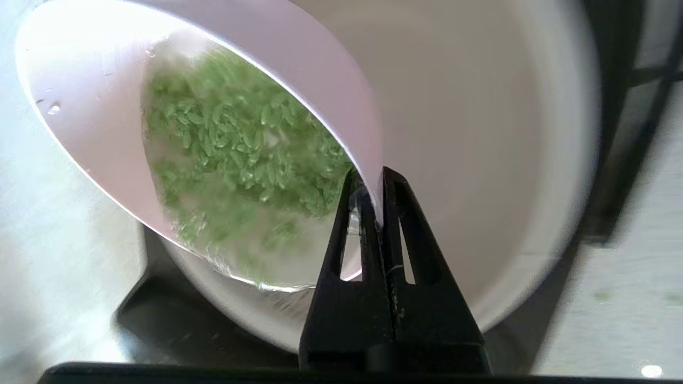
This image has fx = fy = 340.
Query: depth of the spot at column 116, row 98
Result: 14.8 cm
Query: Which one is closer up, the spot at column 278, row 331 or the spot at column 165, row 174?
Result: the spot at column 165, row 174
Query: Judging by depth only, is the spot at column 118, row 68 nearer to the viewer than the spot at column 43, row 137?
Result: yep
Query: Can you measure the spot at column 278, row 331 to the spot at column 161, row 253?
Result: 9.8 cm
